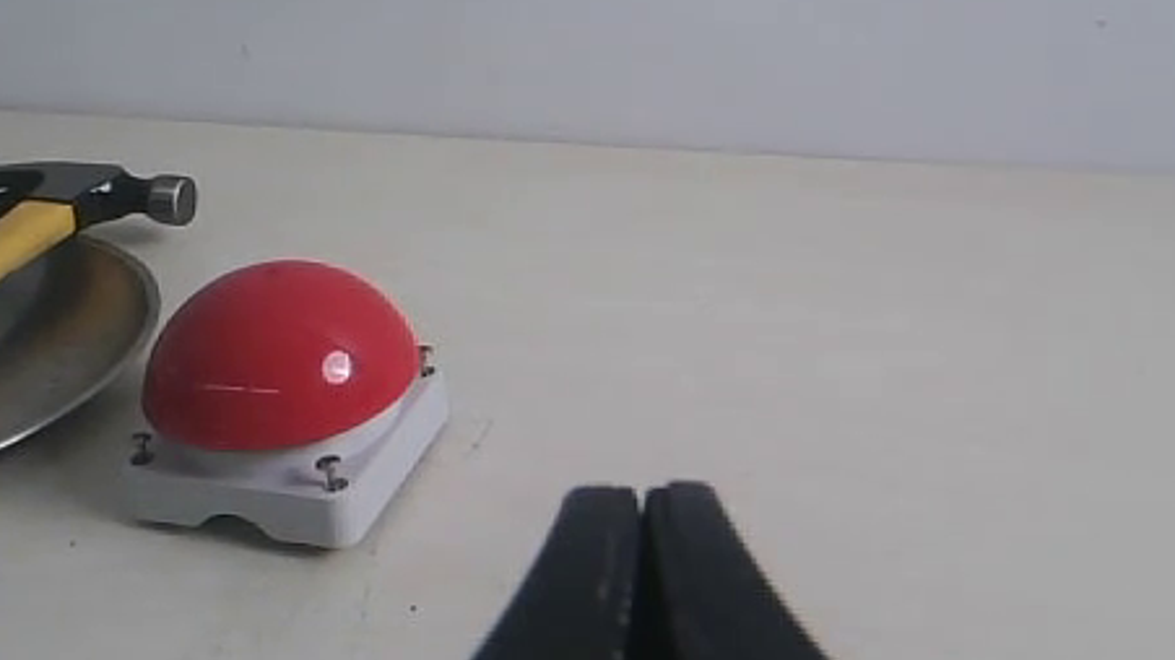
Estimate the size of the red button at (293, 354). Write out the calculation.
True size ≈ 8.9 cm
Opposite edges: (152, 354), (417, 354)
Size in pixels = 417 − 152 = 265 px
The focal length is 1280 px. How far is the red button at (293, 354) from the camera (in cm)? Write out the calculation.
Distance from the camera = focal length × true size / size in pixels = 1280 × 8.9 / 265 = 43.0 cm
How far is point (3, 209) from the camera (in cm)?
60.0
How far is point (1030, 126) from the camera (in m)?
0.679
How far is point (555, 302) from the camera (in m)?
0.574
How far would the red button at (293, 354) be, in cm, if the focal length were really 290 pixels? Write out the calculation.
Distance from the camera = focal length × true size / size in pixels = 290 × 8.9 / 265 = 9.7 cm
